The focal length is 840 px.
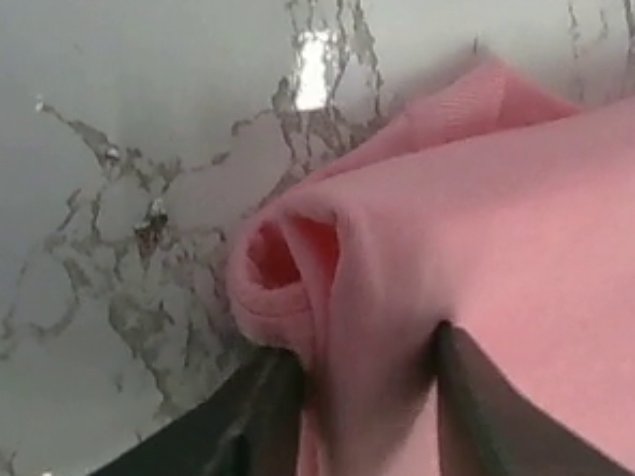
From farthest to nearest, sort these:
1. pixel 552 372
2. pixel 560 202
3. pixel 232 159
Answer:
pixel 552 372
pixel 560 202
pixel 232 159

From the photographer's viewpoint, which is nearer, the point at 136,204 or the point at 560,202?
the point at 136,204

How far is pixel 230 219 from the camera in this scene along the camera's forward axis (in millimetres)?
137

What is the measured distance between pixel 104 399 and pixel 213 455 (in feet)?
0.17

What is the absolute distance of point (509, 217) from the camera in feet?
0.49

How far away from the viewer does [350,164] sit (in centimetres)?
14.6

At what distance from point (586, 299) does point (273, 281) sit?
7.7cm

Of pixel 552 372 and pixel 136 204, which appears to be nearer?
pixel 136 204

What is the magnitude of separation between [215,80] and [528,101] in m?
0.07

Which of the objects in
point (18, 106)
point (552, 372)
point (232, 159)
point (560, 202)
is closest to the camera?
point (18, 106)

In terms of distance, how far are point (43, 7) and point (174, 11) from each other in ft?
0.06

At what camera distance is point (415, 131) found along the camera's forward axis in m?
0.15

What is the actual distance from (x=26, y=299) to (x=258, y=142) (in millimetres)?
42

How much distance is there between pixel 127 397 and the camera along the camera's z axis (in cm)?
13.6

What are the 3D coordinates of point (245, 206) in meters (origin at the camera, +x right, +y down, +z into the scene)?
(-0.012, -0.005, 0.138)

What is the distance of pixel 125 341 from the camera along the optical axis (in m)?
0.13

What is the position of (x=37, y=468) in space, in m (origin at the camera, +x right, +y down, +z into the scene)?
(-0.043, 0.035, 0.131)

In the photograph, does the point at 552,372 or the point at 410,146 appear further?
the point at 552,372

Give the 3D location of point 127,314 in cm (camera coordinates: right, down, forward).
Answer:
(-2.9, 1.2, 13.1)

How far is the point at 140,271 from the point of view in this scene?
0.427ft

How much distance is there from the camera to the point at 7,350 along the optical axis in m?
0.12

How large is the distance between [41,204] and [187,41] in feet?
0.10

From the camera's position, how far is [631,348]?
0.20 metres
